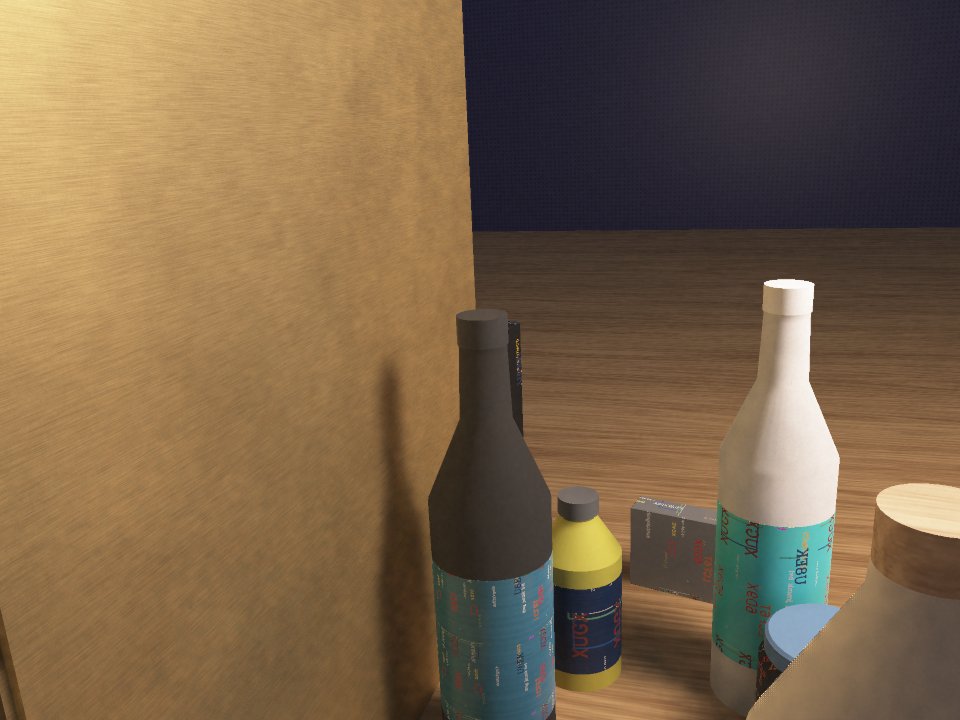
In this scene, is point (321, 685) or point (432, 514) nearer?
point (321, 685)

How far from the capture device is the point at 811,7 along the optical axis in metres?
2.701

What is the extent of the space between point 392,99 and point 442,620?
0.320 m

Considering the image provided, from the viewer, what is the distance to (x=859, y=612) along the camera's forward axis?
0.210 m

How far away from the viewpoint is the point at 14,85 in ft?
0.781

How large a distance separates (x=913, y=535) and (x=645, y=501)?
545mm

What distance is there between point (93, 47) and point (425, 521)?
0.390 metres

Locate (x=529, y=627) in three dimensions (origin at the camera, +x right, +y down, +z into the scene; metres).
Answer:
(0.030, 0.162, 0.493)

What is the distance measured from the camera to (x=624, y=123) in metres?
2.956

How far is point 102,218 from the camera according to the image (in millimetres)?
273

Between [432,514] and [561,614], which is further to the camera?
[561,614]

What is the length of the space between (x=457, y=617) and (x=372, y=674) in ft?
0.214

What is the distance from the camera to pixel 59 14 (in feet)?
0.828

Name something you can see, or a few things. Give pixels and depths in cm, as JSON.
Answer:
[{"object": "bottle", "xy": [491, 546], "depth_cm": 47.1}]

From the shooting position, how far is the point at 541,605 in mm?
497

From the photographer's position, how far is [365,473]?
1.573ft

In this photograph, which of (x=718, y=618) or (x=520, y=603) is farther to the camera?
(x=718, y=618)

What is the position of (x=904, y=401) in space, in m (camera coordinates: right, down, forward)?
(0.607, 0.059, 1.167)
